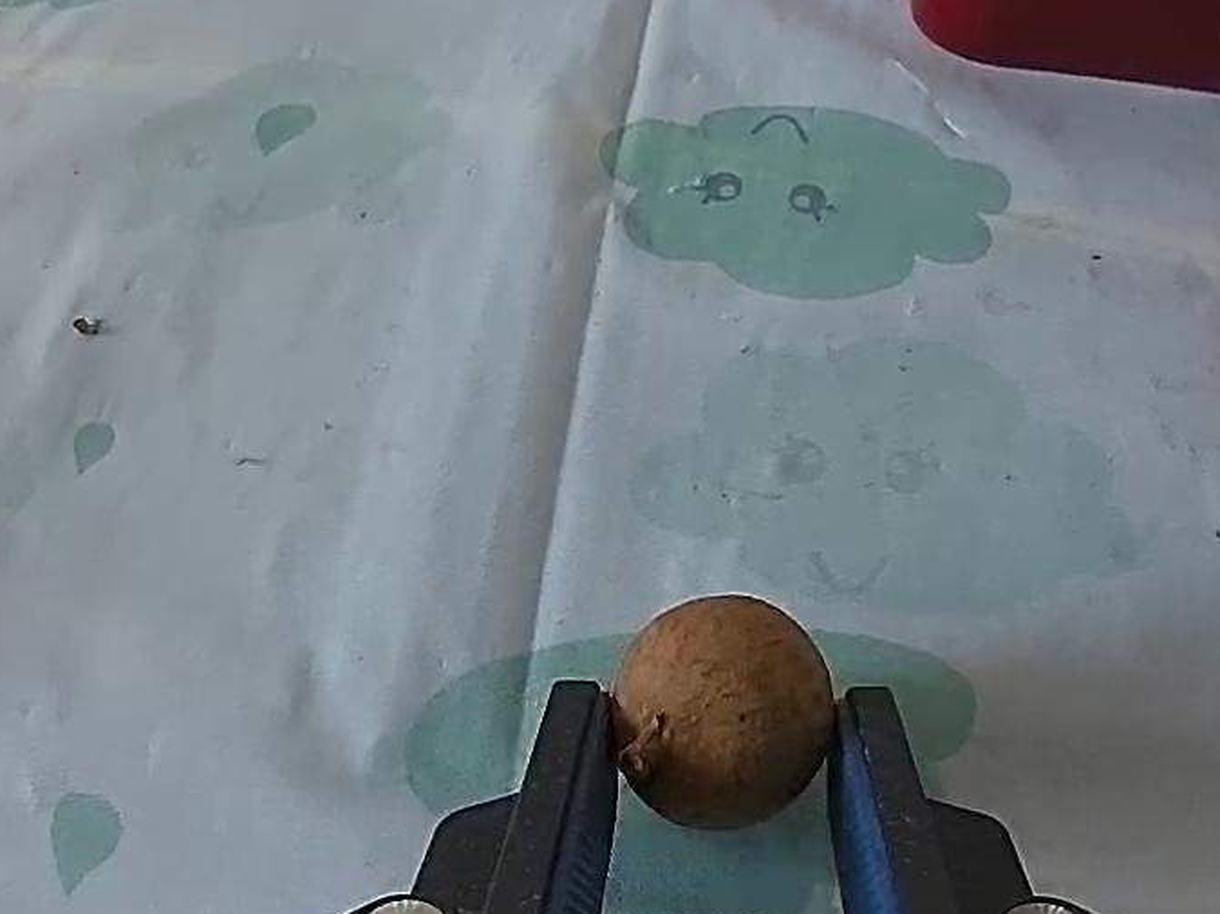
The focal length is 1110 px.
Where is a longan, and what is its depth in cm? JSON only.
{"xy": [722, 708], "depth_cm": 11.1}
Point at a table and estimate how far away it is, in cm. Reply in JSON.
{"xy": [279, 362], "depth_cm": 16.4}
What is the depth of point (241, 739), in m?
0.133
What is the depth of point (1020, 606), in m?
0.144
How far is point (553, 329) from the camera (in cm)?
16.8
